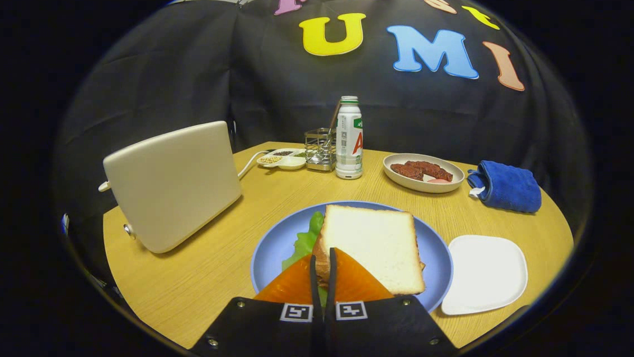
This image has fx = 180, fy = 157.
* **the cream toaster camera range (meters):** 0.182
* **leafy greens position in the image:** (306, 239)
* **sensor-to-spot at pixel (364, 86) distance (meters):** 0.621
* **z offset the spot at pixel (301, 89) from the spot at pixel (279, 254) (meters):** 0.554
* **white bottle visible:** YES
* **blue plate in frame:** YES
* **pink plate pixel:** Pink plate not found
